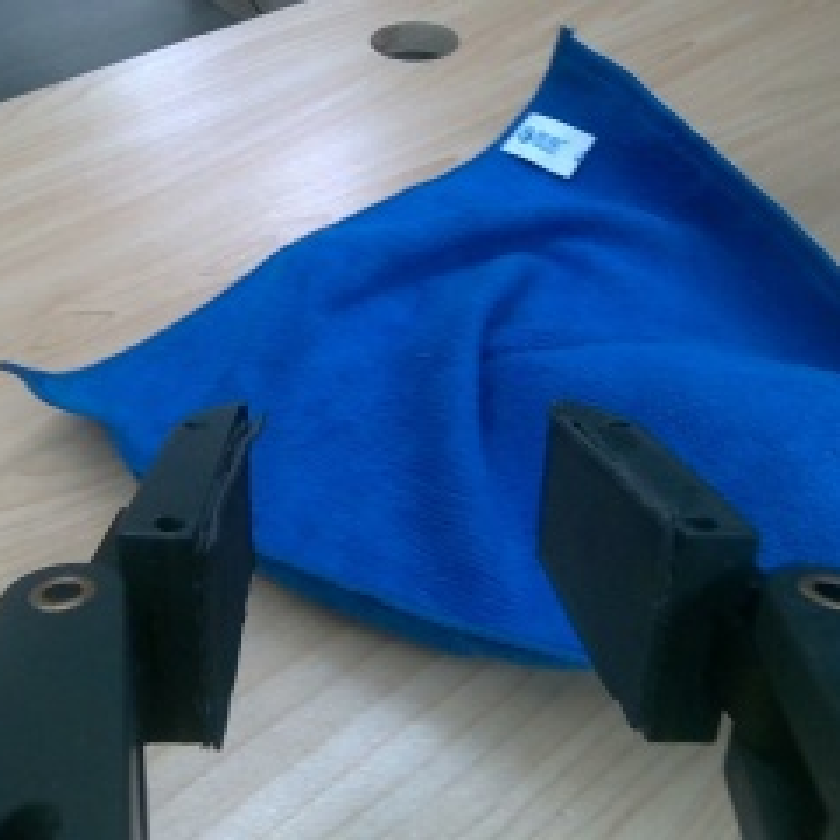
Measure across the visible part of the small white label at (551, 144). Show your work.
Physical size ≈ 3.1 cm
Endpoints: (519, 129), (582, 158)
Size in the image = sqrt((582 - 519)^2 + (158 - 129)^2) = 69 px
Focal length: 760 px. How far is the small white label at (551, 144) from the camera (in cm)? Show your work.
Distance = focal length * physical size / size in the image = 760 * 3.1 / 69 = 34.1 cm
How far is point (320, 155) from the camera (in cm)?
34.9
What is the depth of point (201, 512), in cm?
7.6
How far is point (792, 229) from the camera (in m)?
0.26
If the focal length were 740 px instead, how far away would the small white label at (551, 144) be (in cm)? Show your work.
Distance = focal length * physical size / size in the image = 740 * 3.1 / 69 = 33.2 cm
